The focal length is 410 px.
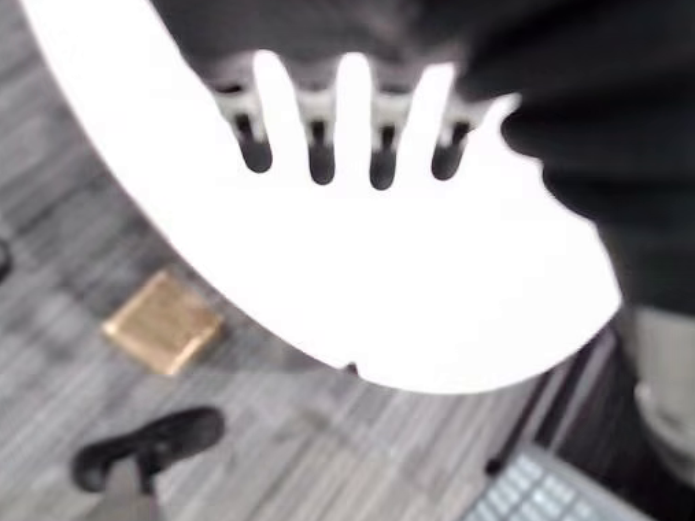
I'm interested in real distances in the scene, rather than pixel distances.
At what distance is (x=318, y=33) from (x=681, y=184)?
71 mm

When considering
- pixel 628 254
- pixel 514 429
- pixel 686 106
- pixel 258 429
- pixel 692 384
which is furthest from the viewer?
pixel 514 429

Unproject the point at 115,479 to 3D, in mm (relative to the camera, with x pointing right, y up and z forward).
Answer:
(-274, -259, 488)

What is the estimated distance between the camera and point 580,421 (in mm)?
1013

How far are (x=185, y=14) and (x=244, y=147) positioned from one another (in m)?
0.068

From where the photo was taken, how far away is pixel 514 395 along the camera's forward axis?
2.893 feet

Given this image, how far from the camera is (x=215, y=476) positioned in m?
0.576

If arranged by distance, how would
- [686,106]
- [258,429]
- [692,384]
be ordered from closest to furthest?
1. [686,106]
2. [692,384]
3. [258,429]

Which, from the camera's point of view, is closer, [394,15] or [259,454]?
[394,15]

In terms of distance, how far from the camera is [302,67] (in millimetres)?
101

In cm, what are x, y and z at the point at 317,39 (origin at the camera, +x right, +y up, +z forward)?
(-0.6, 4.5, 8.7)

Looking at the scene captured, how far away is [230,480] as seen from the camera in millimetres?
586

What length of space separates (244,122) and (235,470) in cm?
58.7

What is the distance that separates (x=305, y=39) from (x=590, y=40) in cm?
5.4

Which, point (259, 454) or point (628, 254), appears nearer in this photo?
point (628, 254)

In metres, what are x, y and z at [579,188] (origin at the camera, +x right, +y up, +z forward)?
(0.046, 0.014, 0.082)

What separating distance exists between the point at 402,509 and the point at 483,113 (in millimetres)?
791

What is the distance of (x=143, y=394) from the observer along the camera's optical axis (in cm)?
53.3

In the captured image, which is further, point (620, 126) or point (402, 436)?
point (402, 436)

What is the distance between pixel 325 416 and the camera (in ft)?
2.145

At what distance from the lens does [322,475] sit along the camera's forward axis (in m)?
0.653

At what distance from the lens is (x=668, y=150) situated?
0.207 feet
